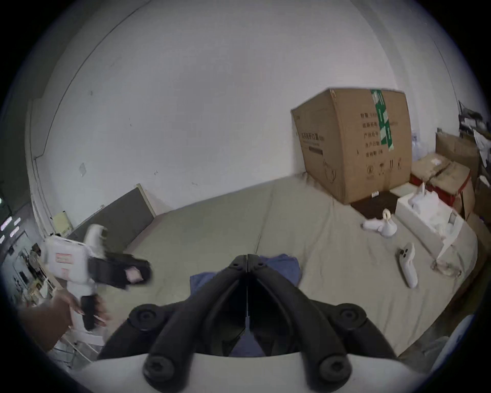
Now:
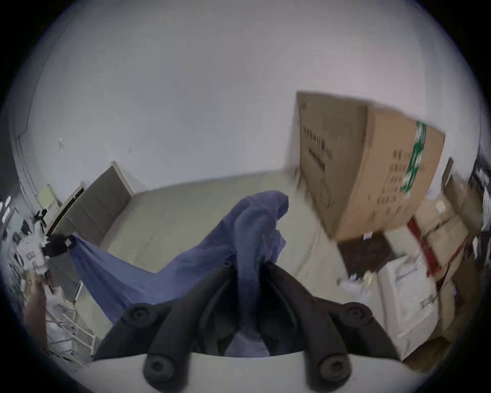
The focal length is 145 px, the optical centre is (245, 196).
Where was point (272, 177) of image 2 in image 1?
[284, 181]
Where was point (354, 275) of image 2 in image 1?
[374, 220]
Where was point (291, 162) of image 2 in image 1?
[298, 168]
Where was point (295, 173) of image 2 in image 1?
[303, 174]
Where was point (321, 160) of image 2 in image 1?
[318, 148]
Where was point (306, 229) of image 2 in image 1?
[321, 202]
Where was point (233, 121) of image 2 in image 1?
[245, 140]
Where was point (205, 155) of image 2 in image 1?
[224, 171]
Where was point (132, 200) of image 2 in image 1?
[155, 220]
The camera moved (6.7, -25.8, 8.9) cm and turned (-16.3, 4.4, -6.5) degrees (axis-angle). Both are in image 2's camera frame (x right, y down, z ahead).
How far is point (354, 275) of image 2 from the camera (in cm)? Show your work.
Same point in image 1: (374, 220)
Lens distortion: too large to triangulate
Depth ≈ 36.8 cm
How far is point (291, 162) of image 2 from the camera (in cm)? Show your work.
Same point in image 1: (298, 168)
Lens distortion: small
Without the rotation = (298, 168) rotated by (16.3, -4.4, 6.5) degrees = (295, 129)
Shift in y = 129 − 162 = -33 px
Pixels from centre = 129 − 196 = -67 px
Depth = (focal length × move down − pixels from centre × move ahead) ÷ shift = (145 × (-25.8) − (-67) × 8.9) ÷ (-33) = (-3741 − (-596.3)) ÷ (-33) = -3144.7 ÷ (-33) = 95.3 cm
